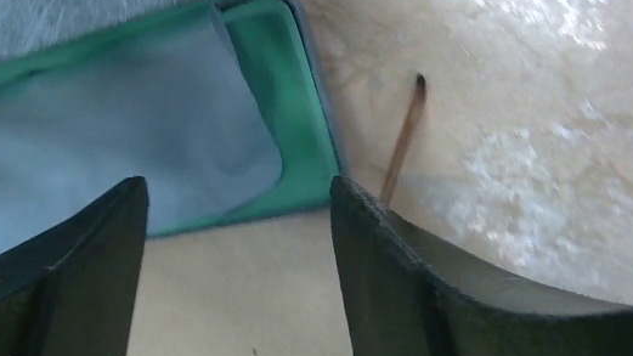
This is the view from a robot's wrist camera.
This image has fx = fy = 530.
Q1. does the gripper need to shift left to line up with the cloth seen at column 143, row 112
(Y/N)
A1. Y

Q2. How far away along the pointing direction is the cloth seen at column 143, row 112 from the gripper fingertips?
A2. 3.2 centimeters

